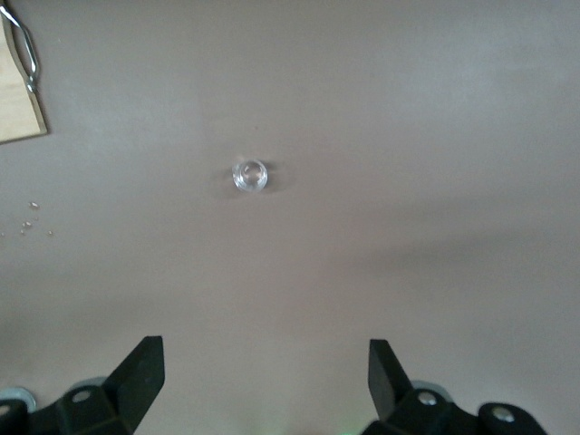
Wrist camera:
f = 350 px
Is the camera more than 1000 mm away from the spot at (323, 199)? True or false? false
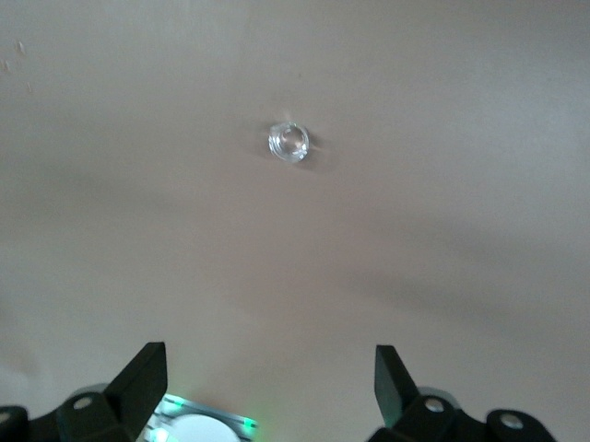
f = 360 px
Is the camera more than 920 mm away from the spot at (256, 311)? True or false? false
